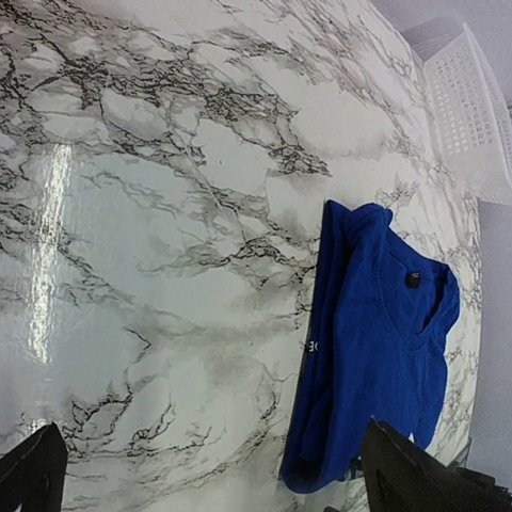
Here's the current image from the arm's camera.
<question>Tell me the along-axis distance from the gripper's tips to the royal blue garment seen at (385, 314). No need to be exact.</question>
<answer>0.15 metres</answer>
<question>Give me the side offset to the royal blue garment, measured from the fingertips. No need to be exact.</question>
<answer>0.13 metres to the right</answer>
